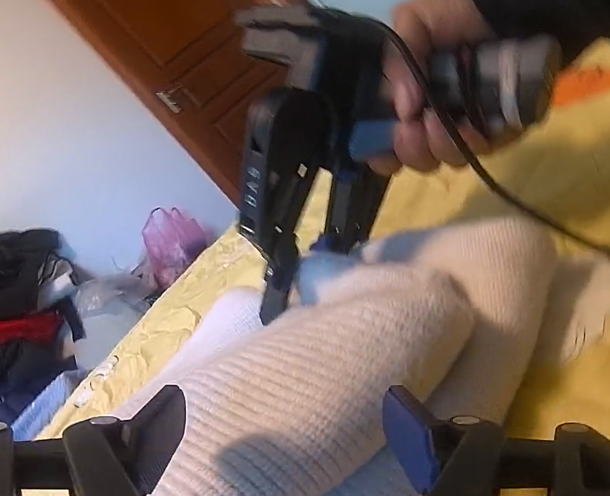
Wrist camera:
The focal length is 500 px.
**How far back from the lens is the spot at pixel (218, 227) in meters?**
2.50 m

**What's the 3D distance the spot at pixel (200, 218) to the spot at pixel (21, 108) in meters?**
1.08 m

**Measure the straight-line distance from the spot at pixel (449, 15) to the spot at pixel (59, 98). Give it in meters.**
2.44 m

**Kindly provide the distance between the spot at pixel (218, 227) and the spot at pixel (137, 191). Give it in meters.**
0.45 m

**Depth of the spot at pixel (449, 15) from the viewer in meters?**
0.20 m

